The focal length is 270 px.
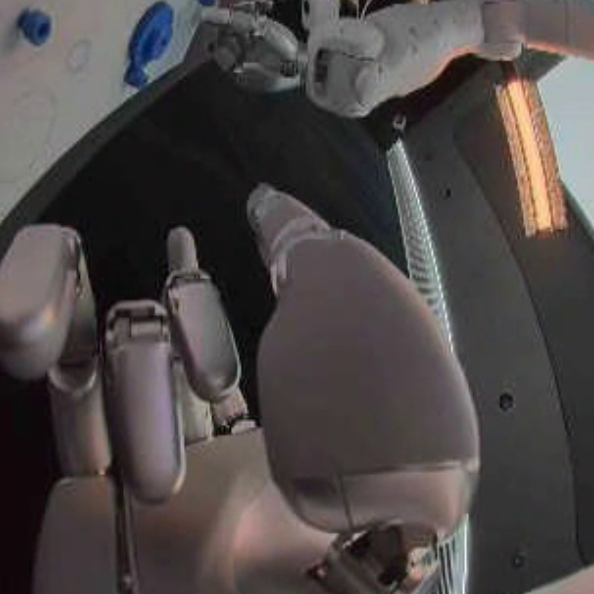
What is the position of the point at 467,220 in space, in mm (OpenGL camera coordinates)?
(1266, 424, -1725)

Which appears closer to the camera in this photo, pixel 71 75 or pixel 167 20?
pixel 71 75

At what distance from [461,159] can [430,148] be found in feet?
1.570

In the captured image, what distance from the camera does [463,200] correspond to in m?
1.809

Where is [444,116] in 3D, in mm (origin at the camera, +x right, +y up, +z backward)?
(1567, 1439, -2294)

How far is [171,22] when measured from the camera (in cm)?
19.4

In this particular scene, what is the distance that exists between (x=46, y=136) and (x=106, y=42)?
0.081m

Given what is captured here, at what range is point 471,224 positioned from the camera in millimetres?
1686

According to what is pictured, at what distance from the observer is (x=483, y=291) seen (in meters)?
1.458

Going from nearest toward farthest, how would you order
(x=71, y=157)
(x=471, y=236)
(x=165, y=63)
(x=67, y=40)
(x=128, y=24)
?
(x=67, y=40) < (x=128, y=24) < (x=71, y=157) < (x=165, y=63) < (x=471, y=236)

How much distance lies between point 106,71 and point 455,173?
8.032ft

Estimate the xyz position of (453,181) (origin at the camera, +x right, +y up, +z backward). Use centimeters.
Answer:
(133.3, 74.2, -195.3)

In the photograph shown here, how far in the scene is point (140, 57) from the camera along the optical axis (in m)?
0.186

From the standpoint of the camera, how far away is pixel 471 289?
1.534 metres

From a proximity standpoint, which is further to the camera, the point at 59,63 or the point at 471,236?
the point at 471,236

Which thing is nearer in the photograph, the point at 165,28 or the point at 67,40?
the point at 67,40

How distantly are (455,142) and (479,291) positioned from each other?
126.0cm

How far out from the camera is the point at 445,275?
1.740 meters

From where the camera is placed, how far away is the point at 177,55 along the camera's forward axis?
11.83 inches

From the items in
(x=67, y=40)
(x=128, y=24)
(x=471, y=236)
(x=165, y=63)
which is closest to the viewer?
(x=67, y=40)

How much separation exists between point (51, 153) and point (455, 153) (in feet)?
8.691

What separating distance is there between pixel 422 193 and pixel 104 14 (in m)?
2.555

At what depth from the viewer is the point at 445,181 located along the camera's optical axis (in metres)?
2.035
